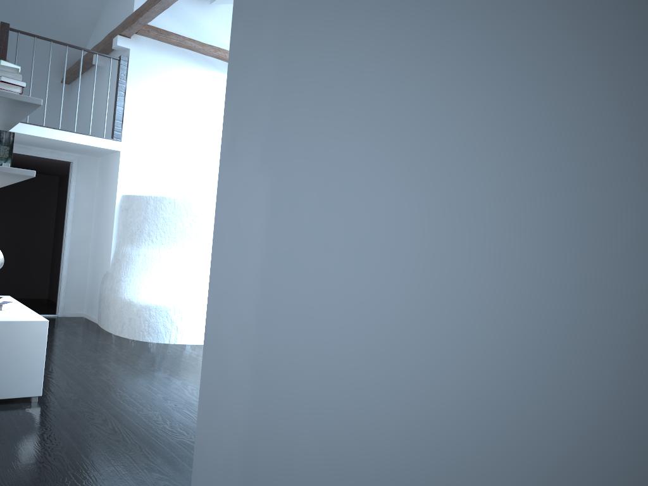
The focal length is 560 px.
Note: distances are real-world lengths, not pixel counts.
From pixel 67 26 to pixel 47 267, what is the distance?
3753 millimetres

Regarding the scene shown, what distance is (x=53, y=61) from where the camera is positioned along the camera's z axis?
28.2 feet

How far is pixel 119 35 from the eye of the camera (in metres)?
6.73

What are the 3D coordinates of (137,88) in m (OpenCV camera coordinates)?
(-2.27, -1.89, 6.85)

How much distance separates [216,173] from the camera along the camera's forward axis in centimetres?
753

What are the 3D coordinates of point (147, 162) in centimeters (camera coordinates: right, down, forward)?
(-218, -99, 695)

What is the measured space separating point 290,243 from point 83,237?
7367mm

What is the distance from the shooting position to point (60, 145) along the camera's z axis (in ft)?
21.9

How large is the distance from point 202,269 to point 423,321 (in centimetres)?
592

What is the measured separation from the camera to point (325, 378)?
62 cm

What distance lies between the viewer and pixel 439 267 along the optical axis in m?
0.51

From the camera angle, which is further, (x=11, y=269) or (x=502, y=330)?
(x=11, y=269)

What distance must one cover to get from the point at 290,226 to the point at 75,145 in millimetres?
6643

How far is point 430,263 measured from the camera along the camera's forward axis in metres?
0.52

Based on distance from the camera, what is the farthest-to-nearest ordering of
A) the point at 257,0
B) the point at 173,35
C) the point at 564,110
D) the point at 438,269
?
the point at 173,35 → the point at 257,0 → the point at 438,269 → the point at 564,110

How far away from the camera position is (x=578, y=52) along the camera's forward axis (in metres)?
0.42

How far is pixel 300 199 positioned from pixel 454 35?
0.88ft

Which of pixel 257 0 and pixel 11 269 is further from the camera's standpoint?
pixel 11 269

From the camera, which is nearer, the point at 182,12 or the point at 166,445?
the point at 166,445

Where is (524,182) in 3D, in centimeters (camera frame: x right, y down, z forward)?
(16, -5, 45)

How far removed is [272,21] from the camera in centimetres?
78

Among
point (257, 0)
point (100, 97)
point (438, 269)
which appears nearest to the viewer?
point (438, 269)

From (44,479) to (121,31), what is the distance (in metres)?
5.65
